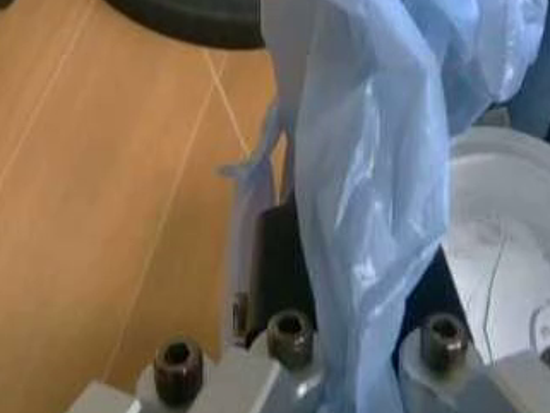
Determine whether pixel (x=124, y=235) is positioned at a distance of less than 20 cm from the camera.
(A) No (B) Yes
A
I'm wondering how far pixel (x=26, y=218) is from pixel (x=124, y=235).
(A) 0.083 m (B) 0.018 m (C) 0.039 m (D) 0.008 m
A
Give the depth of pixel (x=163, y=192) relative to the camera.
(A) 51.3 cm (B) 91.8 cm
A
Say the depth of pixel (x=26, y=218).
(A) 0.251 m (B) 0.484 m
B
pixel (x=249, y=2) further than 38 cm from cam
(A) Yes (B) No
A
